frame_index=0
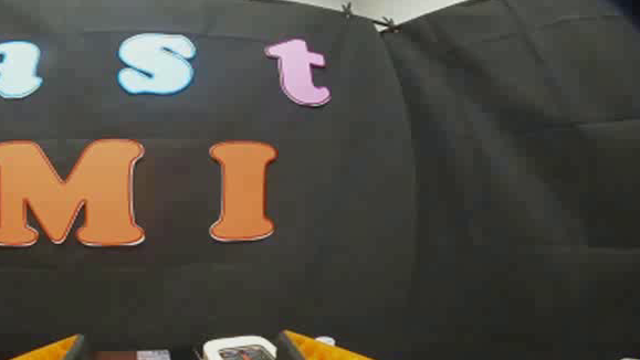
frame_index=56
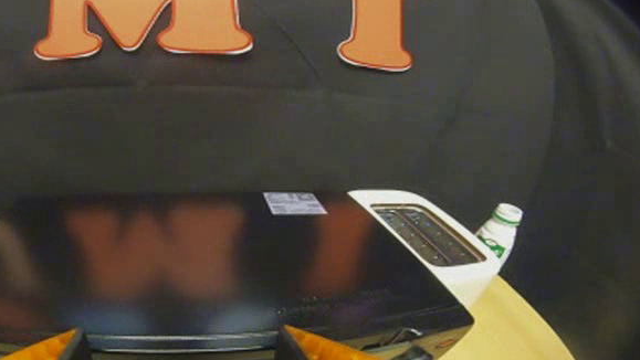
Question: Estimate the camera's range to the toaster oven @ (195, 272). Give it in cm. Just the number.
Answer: 21.0

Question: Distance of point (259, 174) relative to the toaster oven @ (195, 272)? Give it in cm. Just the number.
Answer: 48.2

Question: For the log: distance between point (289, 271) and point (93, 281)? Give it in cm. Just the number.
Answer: 12.6

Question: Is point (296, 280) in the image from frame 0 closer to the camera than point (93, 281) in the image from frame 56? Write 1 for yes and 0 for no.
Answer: 0

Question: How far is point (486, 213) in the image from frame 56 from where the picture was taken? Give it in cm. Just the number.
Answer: 93.6

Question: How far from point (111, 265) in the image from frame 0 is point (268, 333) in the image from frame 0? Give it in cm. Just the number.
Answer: 47.1

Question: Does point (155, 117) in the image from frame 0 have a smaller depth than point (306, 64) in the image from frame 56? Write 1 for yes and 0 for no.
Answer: 0

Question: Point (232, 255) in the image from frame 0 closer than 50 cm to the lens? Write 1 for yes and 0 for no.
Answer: 0

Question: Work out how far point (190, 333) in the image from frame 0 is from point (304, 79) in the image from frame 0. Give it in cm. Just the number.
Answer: 85.4

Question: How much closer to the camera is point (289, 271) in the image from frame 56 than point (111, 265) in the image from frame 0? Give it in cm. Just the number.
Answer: 47.5

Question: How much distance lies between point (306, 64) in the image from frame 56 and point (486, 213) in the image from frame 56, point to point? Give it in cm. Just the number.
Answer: 65.9

